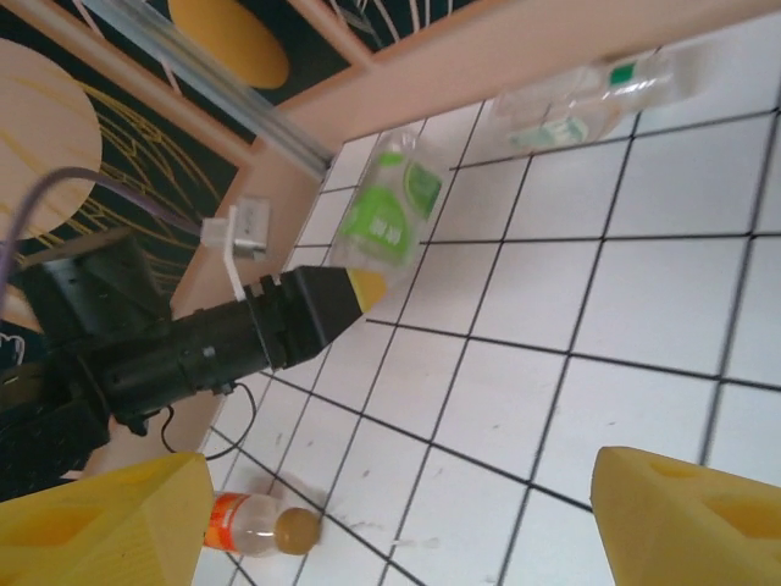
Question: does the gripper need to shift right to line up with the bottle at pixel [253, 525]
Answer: Nope.

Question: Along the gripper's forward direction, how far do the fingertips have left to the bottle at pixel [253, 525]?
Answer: 250 millimetres.

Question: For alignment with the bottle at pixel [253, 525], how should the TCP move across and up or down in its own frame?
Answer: 136 millimetres left, then 334 millimetres down.

